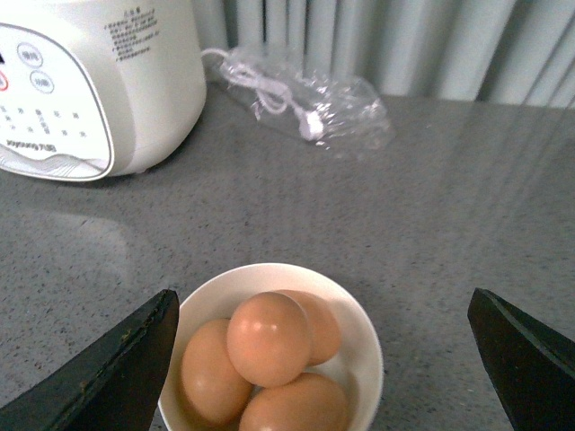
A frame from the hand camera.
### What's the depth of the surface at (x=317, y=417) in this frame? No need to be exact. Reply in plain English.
Relative to the camera, the surface at (x=317, y=417) sits at a depth of 17 centimeters.

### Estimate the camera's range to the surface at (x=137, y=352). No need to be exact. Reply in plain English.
The camera is separated from the surface at (x=137, y=352) by 8 centimeters.

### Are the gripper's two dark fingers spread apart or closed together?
Spread apart

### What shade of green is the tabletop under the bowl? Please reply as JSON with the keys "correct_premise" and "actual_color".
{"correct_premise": false, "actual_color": "dark grey"}

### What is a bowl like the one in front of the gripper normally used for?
It is normally used for holding or serving food.

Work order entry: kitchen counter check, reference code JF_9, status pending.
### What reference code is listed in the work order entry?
JF_9

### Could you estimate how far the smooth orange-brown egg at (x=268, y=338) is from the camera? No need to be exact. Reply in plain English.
The estimated depth of the smooth orange-brown egg at (x=268, y=338) from the camera is 16 centimeters.

